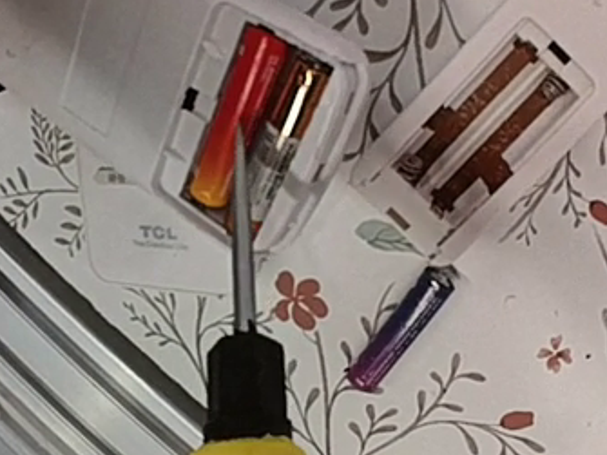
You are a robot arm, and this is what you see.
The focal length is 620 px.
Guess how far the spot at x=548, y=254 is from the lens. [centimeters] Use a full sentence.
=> The estimated depth of the spot at x=548, y=254 from the camera is 16.7 centimeters.
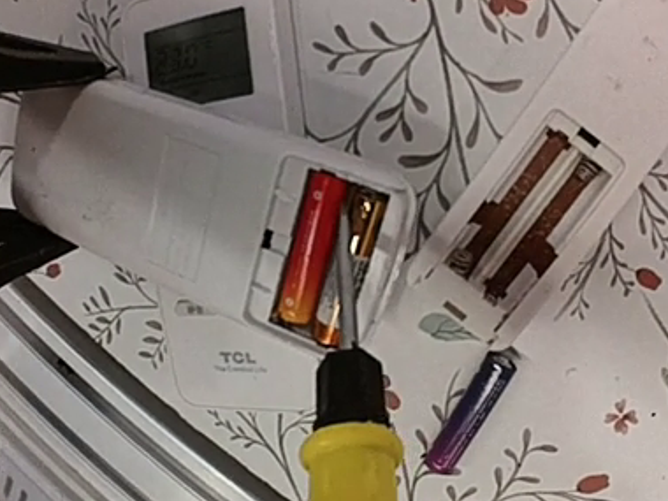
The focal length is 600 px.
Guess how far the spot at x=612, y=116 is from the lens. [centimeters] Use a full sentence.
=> The estimated depth of the spot at x=612, y=116 from the camera is 13.5 centimeters.
